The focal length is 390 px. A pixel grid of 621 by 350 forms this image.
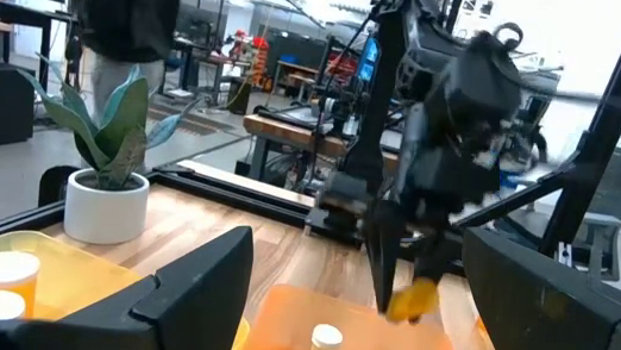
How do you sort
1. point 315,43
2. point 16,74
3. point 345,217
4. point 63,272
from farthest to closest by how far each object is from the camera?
point 315,43
point 16,74
point 345,217
point 63,272

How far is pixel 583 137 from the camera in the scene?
59.6 cm

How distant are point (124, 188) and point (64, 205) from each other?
0.094 m

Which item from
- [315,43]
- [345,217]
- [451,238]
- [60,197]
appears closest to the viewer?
[451,238]

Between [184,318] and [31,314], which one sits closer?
[184,318]

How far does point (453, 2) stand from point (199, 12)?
4.565 m

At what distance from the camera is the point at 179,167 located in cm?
83.6

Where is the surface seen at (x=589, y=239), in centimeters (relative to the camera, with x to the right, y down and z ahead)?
(140.6, 32.7, 184.7)

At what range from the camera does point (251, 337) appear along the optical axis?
342 mm

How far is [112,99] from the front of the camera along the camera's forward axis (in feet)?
1.591

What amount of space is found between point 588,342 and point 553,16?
4914 millimetres

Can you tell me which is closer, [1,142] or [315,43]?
[1,142]

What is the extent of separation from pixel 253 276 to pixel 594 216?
1908 mm

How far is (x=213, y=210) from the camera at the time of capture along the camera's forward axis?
71.6 cm

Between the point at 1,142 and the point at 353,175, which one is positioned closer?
the point at 353,175

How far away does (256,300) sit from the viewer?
485 mm

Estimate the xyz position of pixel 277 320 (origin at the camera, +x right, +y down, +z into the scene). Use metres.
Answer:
(-0.033, 0.149, 0.393)

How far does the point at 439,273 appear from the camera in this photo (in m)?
0.334

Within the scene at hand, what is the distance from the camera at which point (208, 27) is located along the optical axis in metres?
5.282

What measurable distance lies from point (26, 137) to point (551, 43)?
5.096m

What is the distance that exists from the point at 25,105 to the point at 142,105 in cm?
347.5

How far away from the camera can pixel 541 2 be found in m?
3.968

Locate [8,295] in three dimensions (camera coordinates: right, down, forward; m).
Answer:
(-0.230, 0.093, 0.303)
